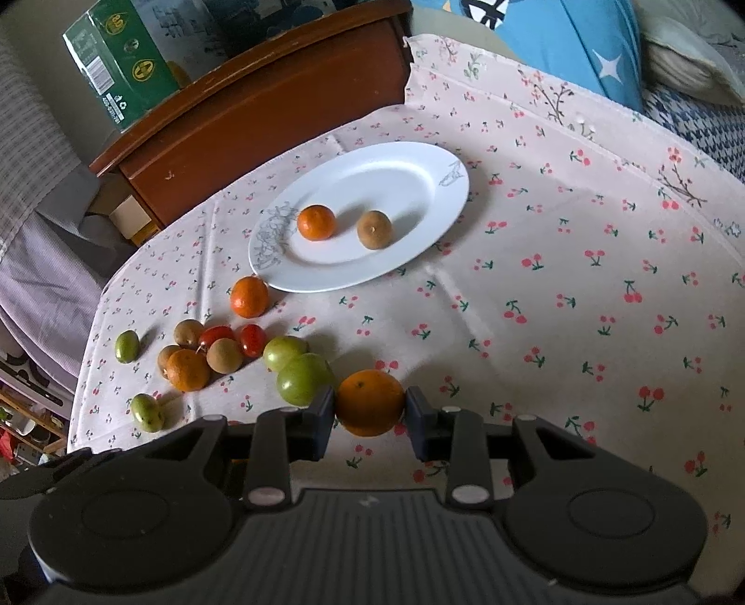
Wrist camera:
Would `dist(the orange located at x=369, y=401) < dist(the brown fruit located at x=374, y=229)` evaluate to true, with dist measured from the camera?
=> Yes.
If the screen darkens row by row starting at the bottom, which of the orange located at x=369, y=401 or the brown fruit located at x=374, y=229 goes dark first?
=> The orange.
